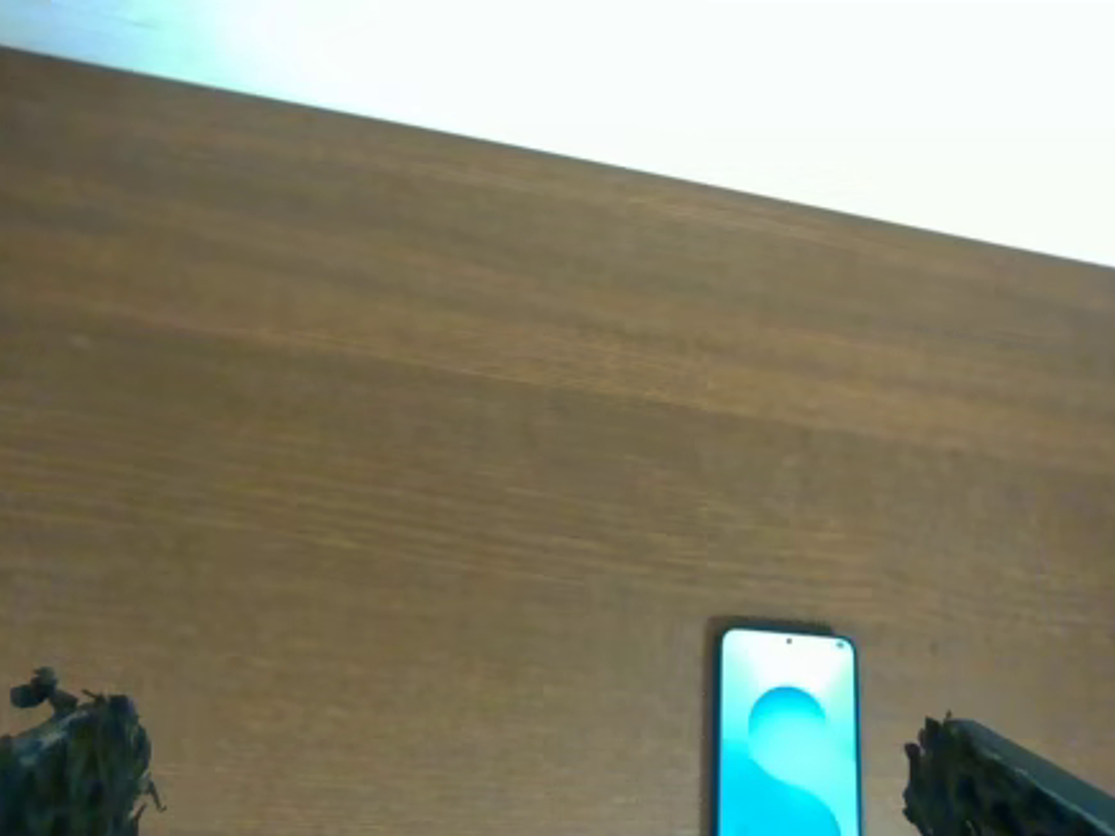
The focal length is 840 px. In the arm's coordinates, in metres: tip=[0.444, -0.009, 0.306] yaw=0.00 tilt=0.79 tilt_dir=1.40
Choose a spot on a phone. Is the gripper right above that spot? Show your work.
Phone: at (785, 824)
Spot straight below the gripper: (422, 743)
Offset right in the picture ~ 0.179 m
Offset up in the picture ~ -0.036 m
Picture right, in the arm's axes = (cos(yaw), sin(yaw)) = (cos(0.00), sin(0.00)) = (1.000, 0.000)
Picture up, in the arm's axes = (-sin(yaw), cos(yaw)) = (0.000, 1.000)
Move = offset right * picture right + offset up * picture up = 0.179 * (1.000, 0.000) + (-0.036) * (0.000, 1.000) = (0.179, -0.036) m
Target = tip + move = (0.444, -0.009) + (0.179, -0.036) = (0.623, -0.045) m
Distance to move = sqrt(0.179**2 + (-0.036)**2) = 0.183 m
Lined up (within 0.02 m)? 0.183 >= 0.02, so no
